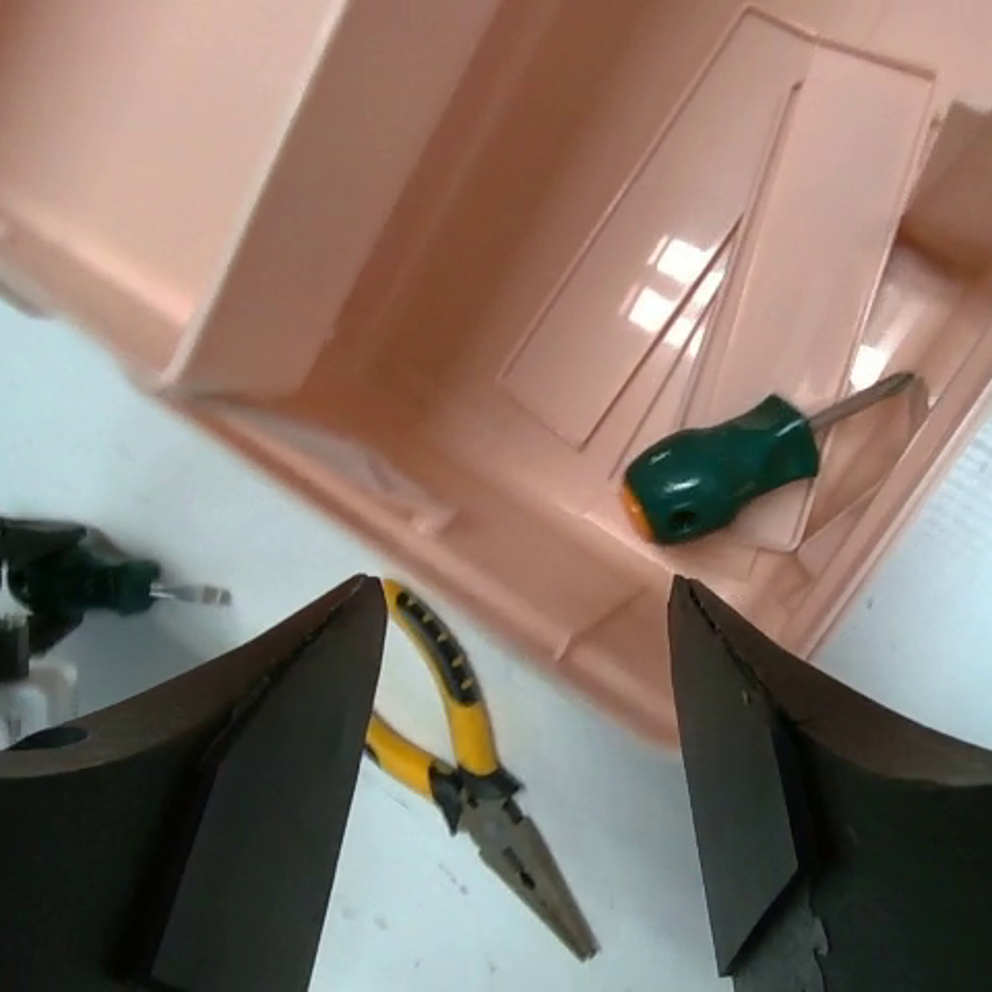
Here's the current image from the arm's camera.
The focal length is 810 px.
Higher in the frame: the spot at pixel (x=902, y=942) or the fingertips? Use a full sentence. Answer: In the frame, the fingertips appear higher than the spot at pixel (x=902, y=942).
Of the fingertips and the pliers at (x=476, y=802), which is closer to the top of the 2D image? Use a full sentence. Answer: The fingertips are closer to the top edge than the pliers at (x=476, y=802).
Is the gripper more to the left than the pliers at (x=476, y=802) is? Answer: no
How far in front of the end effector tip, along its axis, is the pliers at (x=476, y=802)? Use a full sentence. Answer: The along-axis distance from the fingertips to the pliers at (x=476, y=802) works out to 2.7 cm.
